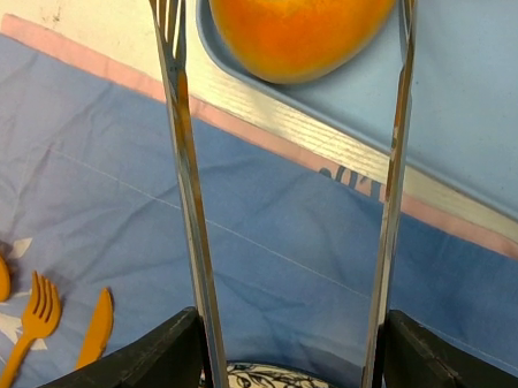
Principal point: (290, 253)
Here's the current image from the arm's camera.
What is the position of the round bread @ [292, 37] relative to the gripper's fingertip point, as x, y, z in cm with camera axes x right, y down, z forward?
(0.1, -11.4, 4.5)
